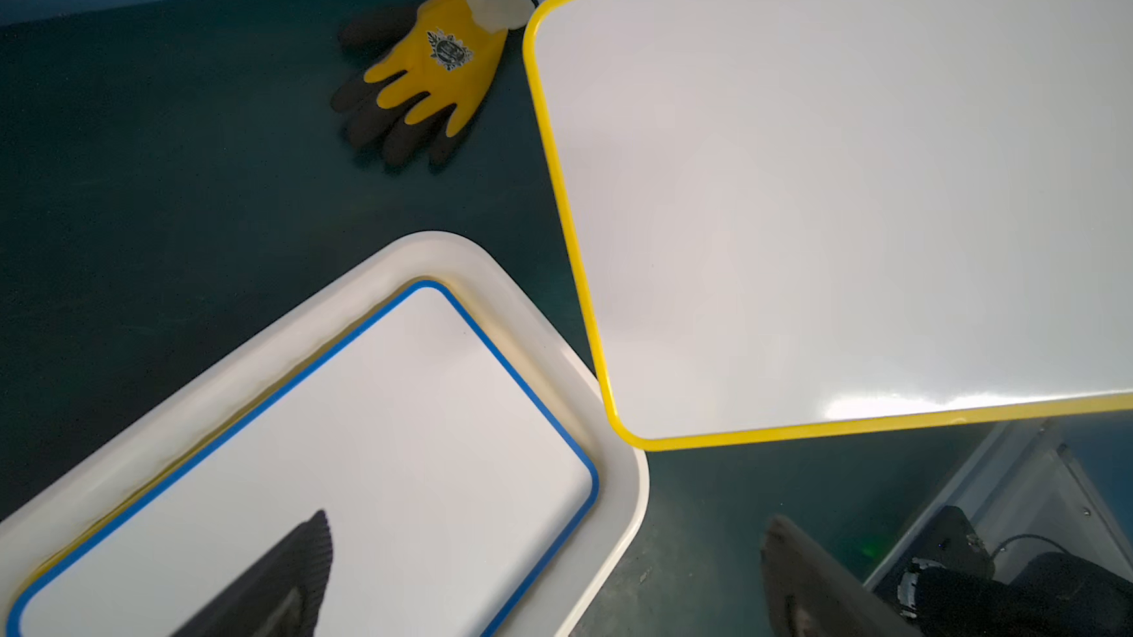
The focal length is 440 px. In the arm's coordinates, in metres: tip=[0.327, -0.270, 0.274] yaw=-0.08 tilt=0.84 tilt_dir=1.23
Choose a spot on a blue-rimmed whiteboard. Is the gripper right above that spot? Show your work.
Blue-rimmed whiteboard: at (409, 437)
Going straight down, the gripper lands at: (449, 451)
Offset right in the picture: about -0.031 m
Offset up in the picture: about 0.011 m
Picture right, in the arm's axes = (cos(yaw), sin(yaw)) = (cos(-0.08), sin(-0.08)) = (0.997, -0.080)
Picture up, in the arm's axes = (-sin(yaw), cos(yaw)) = (0.080, 0.997)
Move = offset right * picture right + offset up * picture up = -0.031 * (0.997, -0.080) + 0.011 * (0.080, 0.997) = (-0.030, 0.013) m
New position = tip + move = (0.327, -0.270) + (-0.030, 0.013) = (0.297, -0.257) m
Distance to move = sqrt((-0.030)^2 + 0.013^2) = 0.033 m
Lined up (within 0.02 m)? 0.033 >= 0.02, so no
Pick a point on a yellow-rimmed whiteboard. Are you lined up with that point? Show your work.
Yellow-rimmed whiteboard: at (856, 93)
Going straight down, the gripper lands at: (449, 451)
Offset right in the picture: about 0.121 m
Offset up in the picture: about 0.126 m
Picture right, in the arm's axes = (cos(yaw), sin(yaw)) = (cos(-0.08), sin(-0.08)) = (0.997, -0.080)
Picture up, in the arm's axes = (-sin(yaw), cos(yaw)) = (0.080, 0.997)
Move = offset right * picture right + offset up * picture up = 0.121 * (0.997, -0.080) + 0.126 * (0.080, 0.997) = (0.131, 0.116) m
New position = tip + move = (0.327, -0.270) + (0.131, 0.116) = (0.458, -0.154) m
Distance to move = sqrt(0.131^2 + 0.116^2) = 0.175 m
Lined up (within 0.02 m)? 0.175 >= 0.02, so no
